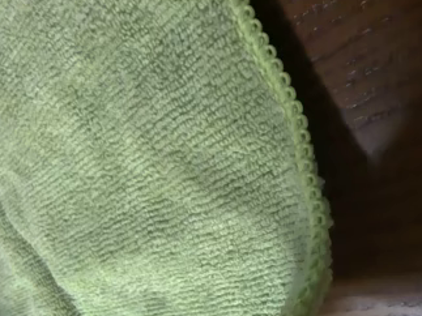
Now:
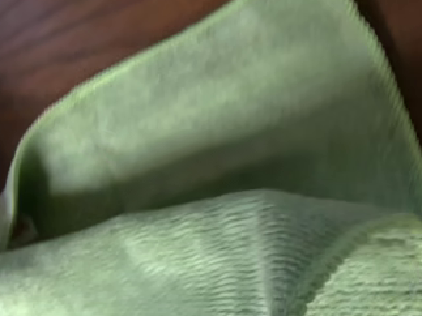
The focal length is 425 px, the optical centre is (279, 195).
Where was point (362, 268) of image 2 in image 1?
out of view
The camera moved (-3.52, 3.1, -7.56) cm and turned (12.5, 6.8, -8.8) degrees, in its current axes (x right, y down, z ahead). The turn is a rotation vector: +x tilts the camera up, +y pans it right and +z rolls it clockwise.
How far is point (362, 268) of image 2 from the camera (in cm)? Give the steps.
Match in image 1: out of view, so can't triangulate
Depth ≈ 15.2 cm
